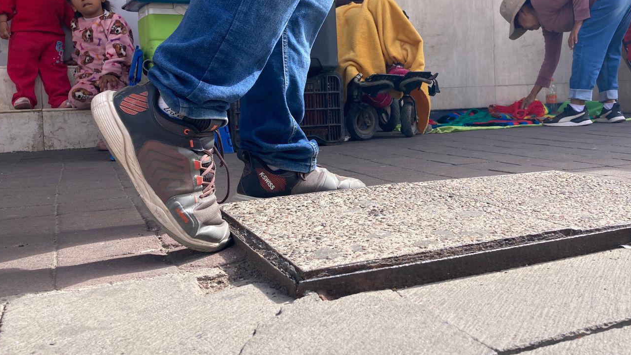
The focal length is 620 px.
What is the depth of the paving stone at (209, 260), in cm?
144.9
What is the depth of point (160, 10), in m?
3.98
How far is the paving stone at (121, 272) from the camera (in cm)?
134.9
